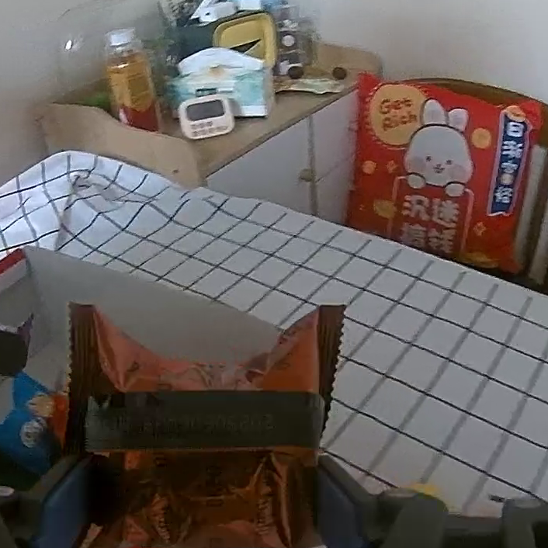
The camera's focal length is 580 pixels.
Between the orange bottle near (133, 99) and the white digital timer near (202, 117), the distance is 105 millimeters.
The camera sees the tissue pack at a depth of 838 millimeters.
